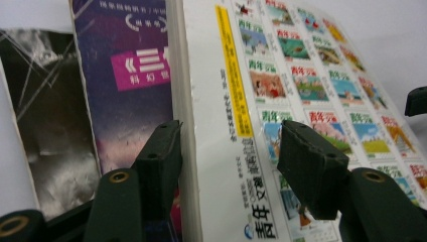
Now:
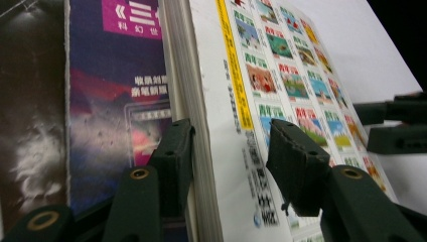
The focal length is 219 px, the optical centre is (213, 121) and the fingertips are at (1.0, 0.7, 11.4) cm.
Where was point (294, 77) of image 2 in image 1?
[311, 78]
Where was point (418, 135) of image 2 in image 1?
out of view
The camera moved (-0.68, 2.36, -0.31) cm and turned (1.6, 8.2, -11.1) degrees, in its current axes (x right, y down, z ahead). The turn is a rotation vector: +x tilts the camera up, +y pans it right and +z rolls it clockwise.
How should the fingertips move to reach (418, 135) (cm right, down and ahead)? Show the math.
In image 1: out of view, so can't triangulate
Estimated depth ~ 16.4 cm
Right of the camera ~ 15.5 cm
Down from the camera ~ 1.1 cm
Offset = (right, down, depth) - fingertips = (15.5, 1.1, 16.4) - (1.0, 0.7, 11.4) = (14.5, 0.4, 5.0) cm
If I closed now, would that point be between the fingertips? no
